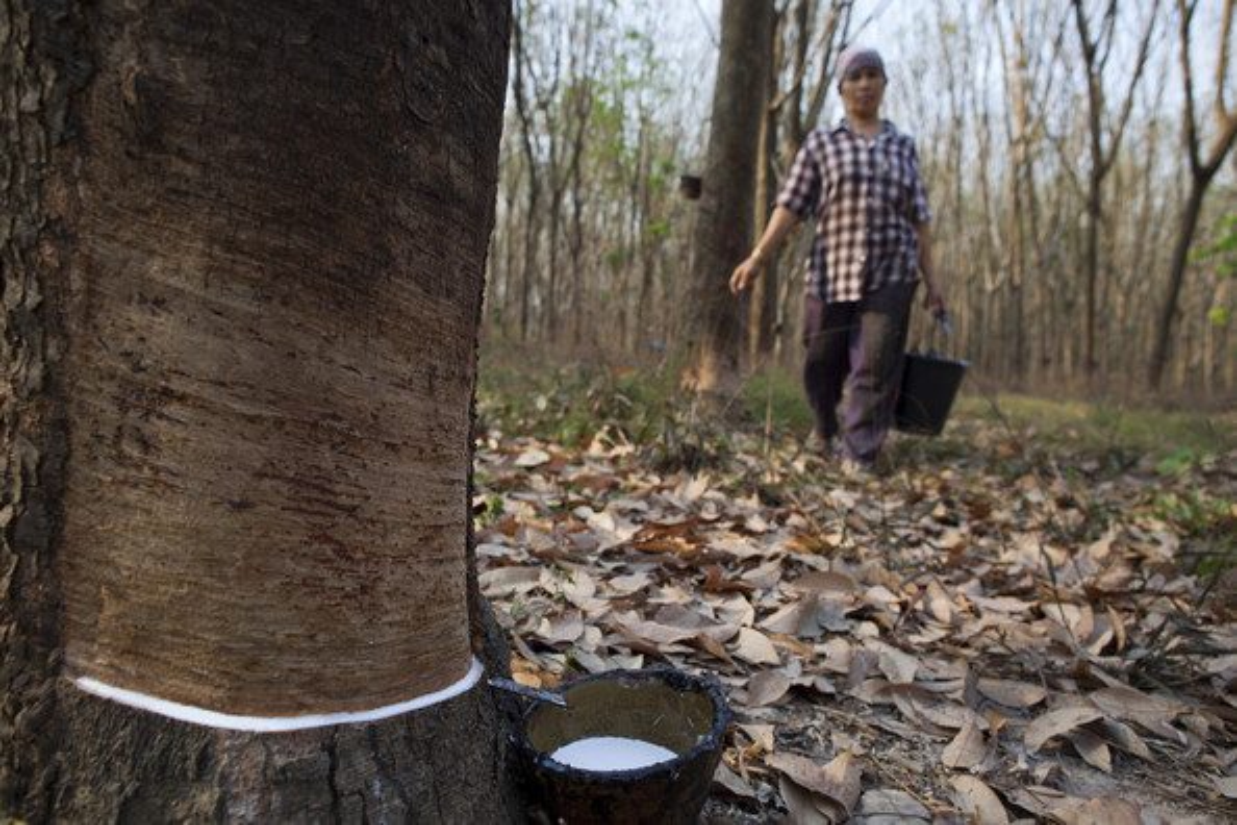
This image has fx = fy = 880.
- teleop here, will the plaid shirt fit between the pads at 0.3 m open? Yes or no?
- No.
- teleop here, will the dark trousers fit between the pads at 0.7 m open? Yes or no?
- Yes.
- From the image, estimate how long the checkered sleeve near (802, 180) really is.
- Estimated 0.31 m.
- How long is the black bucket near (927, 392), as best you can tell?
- 0.31 m or so.
